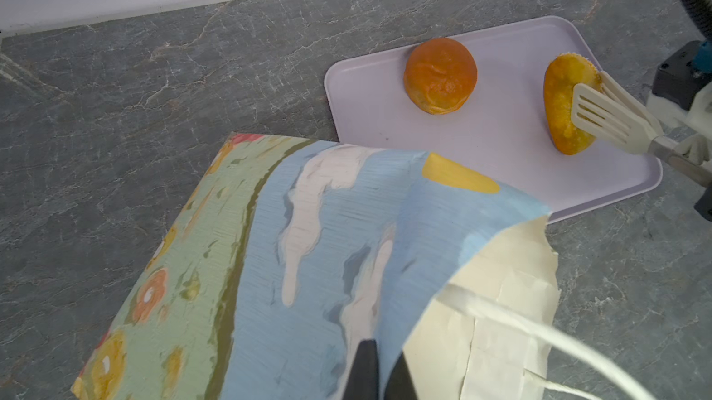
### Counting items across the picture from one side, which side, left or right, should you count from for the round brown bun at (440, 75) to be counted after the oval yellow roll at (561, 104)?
right

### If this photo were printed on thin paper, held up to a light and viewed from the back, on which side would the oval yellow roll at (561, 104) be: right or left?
left

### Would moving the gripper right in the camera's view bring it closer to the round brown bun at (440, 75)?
yes

